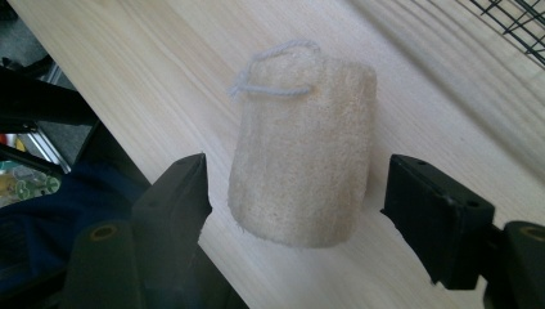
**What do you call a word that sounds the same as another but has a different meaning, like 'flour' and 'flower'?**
It's called a homophone.

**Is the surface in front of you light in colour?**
Yes, it is.

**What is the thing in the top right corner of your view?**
Part of a black wire grid

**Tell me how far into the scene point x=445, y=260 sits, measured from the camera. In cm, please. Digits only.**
7.1

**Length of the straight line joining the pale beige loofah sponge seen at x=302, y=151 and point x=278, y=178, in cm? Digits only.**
1.4

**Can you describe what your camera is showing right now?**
I'm looking down at a light wood-grain tabletop with a pale loofah sponge lying on it, and the sponge has a loop of cord at one end. My two black gripper fingers are on either side of it. Part of a black wire grid shows at the top right, and there is a dark, cluttered area past the table's edge on the left.

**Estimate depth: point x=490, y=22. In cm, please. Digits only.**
13.3

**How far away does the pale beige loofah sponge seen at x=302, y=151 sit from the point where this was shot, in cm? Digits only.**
11.1

